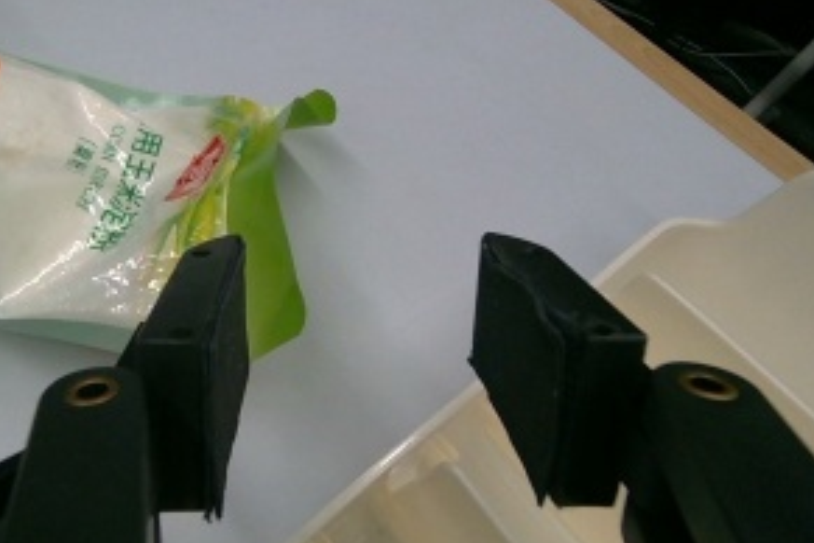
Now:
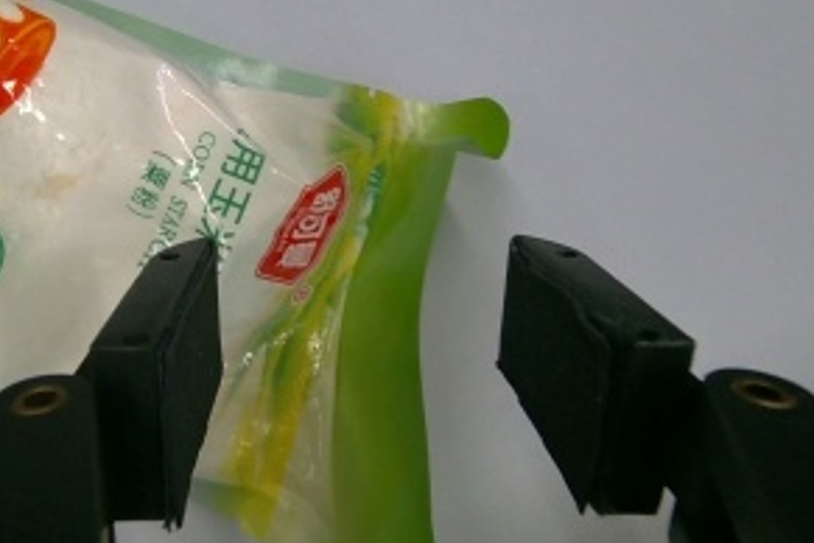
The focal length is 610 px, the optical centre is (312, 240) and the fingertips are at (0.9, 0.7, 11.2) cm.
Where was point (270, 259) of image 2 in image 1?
[174, 191]
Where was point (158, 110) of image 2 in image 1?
[80, 112]
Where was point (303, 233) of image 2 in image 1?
[196, 175]
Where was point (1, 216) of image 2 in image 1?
out of view
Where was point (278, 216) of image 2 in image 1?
[177, 173]
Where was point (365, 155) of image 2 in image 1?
[233, 127]
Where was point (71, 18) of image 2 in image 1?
[7, 58]
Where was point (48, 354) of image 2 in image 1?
[17, 259]
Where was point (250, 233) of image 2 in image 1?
[158, 184]
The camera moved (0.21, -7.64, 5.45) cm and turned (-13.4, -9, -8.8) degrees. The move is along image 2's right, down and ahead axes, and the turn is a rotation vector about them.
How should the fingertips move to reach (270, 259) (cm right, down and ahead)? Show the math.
In image 1: (174, 191)
Lens distortion: small
With the camera's turn undone = (174, 191) rotated by (13.4, 9, 8.8) degrees = (288, 31)
Disparity in y = 31 − 259 = -228 px
Pixels from centre = 31 − 240 = -209 px
Depth = (focal length × move down − pixels from centre × move ahead) ÷ disparity = (610 × (-7.64) − (-209) × 5.45) ÷ (-228) = (-4660.4 − (-1139.05)) ÷ (-228) = -3521.35 ÷ (-228) = 15.4 cm
Right of the camera = (x − centre x) × depth ÷ focal length = (270 − 312) × 15.4 ÷ 610 = -1.1 cm
Down from the camera = (y − centre y) × depth ÷ focal length = (259 − 240) × 15.4 ÷ 610 = 0.5 cm
Offset = (right, down, depth) − fingertips = (-1.1, 0.5, 15.4) − (0.9, 0.7, 11.2) = (-2.0, -0.2, 4.2) cm
Is that point where the fingertips would close? no
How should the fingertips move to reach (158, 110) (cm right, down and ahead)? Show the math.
In image 1: (80, 112)
Lens distortion: small
With the camera's turn undone = (80, 112) rotated by (13.4, 9, 8.8) degrees = (203, -67)
Disparity in y = -67 − 110 = -177 px
Pixels from centre = -67 − 240 = -307 px
Depth = (focal length × move down − pixels from centre × move ahead) ÷ disparity = (610 × (-7.64) − (-307) × 5.45) ÷ (-177) = (-4660.4 − (-1673.15)) ÷ (-177) = -2987.25 ÷ (-177) = 16.9 cm
Right of the camera = (x − centre x) × depth ÷ focal length = (158 − 312) × 16.9 ÷ 610 = -4.3 cm
Down from the camera = (y − centre y) × depth ÷ focal length = (110 − 240) × 16.9 ÷ 610 = -3.6 cm
Offset = (right, down, depth) − fingertips = (-4.3, -3.6, 16.9) − (0.9, 0.7, 11.2) = (-5.2, -4.3, 5.7) cm
Is that point where the fingertips would close? no
